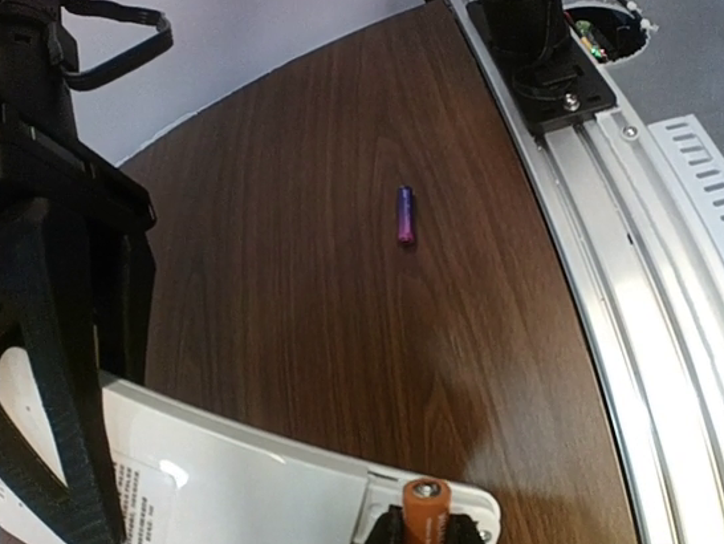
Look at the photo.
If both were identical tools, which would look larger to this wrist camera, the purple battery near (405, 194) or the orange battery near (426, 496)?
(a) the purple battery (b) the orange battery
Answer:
b
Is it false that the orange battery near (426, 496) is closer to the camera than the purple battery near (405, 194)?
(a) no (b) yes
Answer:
a
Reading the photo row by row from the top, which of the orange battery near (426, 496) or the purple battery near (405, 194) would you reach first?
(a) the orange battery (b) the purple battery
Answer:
b
